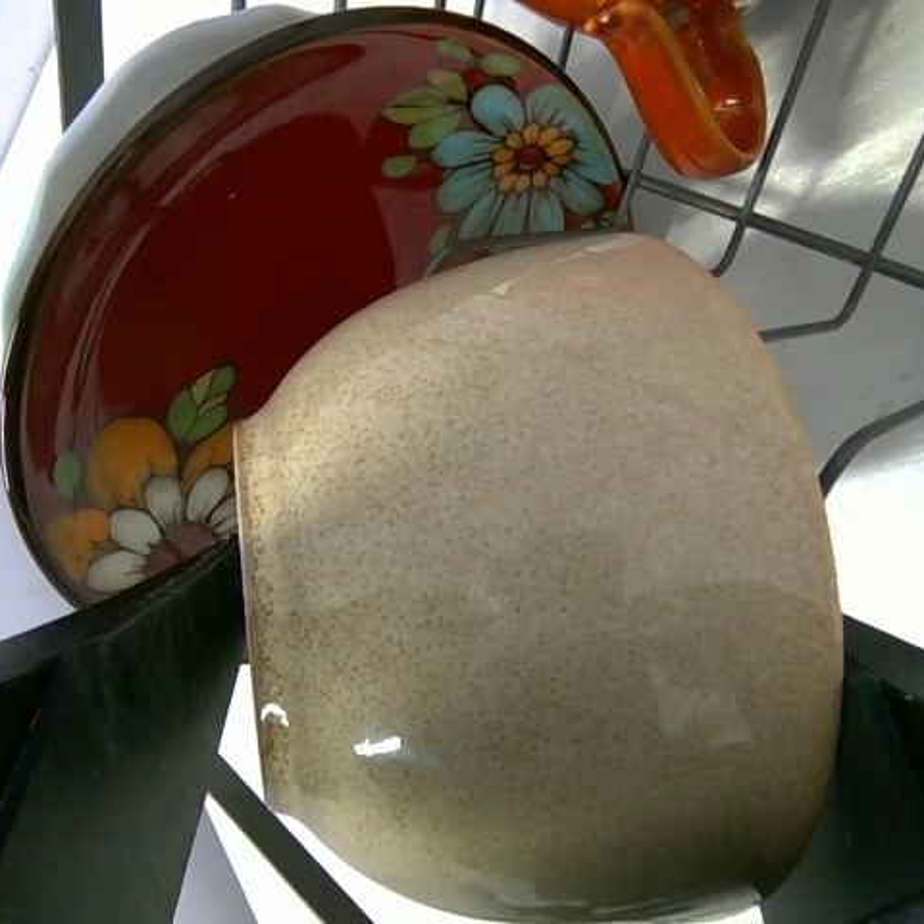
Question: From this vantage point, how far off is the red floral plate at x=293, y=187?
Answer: around 5.6 inches

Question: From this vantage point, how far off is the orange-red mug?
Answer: around 5.8 inches

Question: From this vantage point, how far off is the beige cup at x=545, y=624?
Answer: around 3.2 inches

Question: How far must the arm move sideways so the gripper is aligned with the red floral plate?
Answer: 1.4 inches to the left

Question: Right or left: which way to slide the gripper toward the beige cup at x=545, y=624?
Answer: right

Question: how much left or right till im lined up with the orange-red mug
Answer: 1.8 inches to the right

